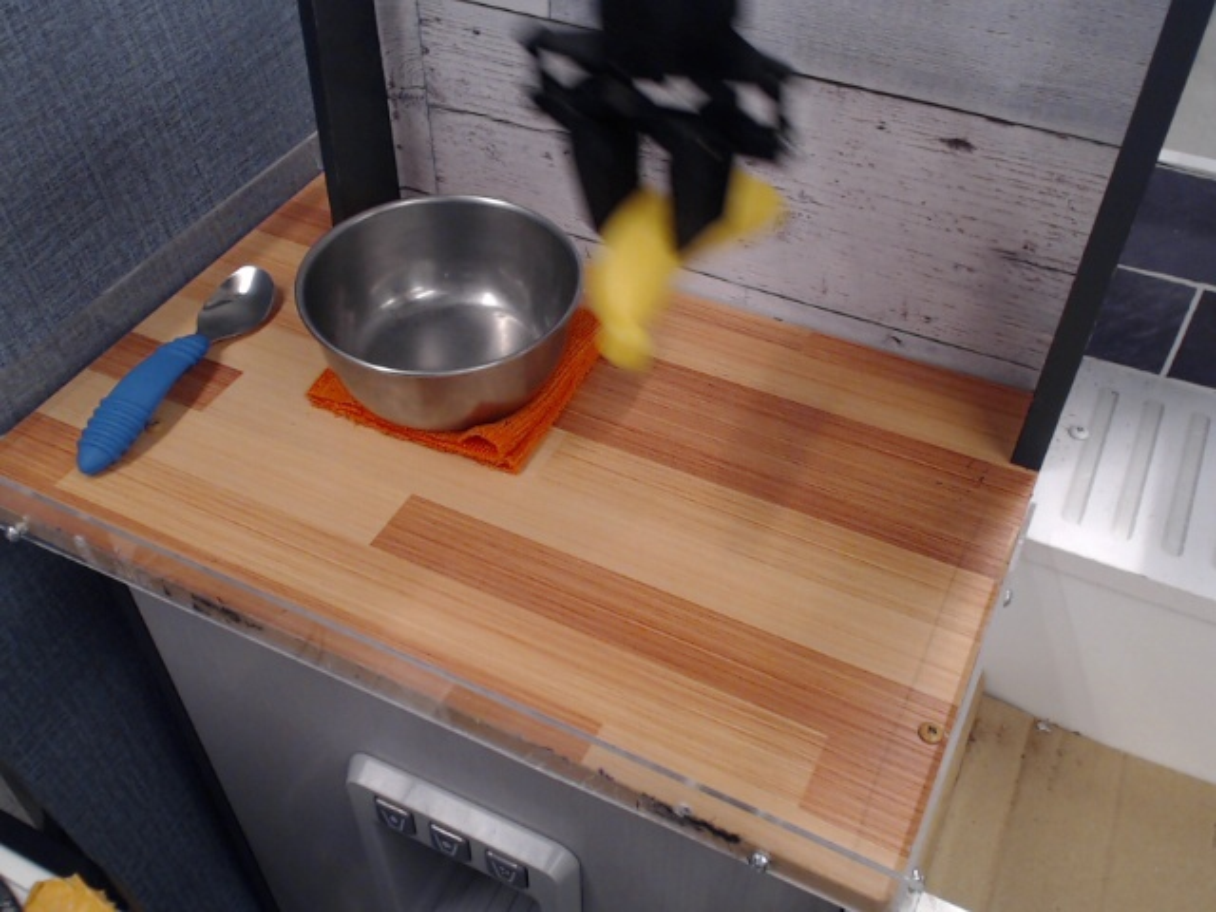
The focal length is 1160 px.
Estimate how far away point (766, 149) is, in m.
0.357
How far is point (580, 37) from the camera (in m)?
0.387
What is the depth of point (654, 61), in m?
0.356
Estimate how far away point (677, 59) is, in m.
0.357
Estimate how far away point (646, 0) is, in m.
0.344
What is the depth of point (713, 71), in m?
0.353
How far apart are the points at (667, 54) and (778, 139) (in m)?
0.043
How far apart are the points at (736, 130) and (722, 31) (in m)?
0.037
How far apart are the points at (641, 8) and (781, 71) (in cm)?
4.6
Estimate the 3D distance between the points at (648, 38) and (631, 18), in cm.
0.8
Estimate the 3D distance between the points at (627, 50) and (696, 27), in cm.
2.2
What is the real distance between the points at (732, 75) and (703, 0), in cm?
2.8
